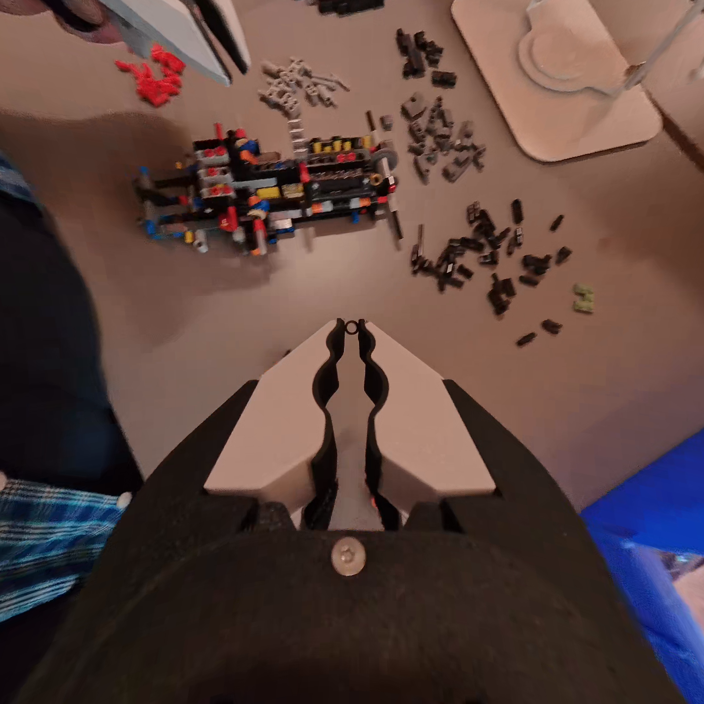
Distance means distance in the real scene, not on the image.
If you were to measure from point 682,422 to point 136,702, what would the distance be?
1.186 ft

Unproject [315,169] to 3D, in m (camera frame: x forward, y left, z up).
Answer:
(0.232, 0.029, 0.143)

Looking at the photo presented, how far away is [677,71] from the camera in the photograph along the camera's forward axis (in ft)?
1.098

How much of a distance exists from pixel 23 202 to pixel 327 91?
0.270 m

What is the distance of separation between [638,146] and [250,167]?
38.8cm

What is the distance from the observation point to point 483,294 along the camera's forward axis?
0.253 metres

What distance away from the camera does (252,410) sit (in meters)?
0.083

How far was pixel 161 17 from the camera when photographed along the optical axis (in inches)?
5.30

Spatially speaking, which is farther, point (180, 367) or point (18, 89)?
point (18, 89)

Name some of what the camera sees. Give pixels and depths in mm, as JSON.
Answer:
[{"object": "part-built lego assembly", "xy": [266, 190], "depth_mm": 244}]

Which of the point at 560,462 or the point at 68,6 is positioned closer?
the point at 68,6

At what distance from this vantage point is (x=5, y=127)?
248 mm

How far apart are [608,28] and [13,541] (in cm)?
69.1

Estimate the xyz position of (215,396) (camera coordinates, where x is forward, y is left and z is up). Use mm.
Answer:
(216, 100, -33)

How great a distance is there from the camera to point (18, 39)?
0.268 meters

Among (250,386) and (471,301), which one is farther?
(471,301)

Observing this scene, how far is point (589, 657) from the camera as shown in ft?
0.130

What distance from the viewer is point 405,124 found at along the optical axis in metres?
0.286
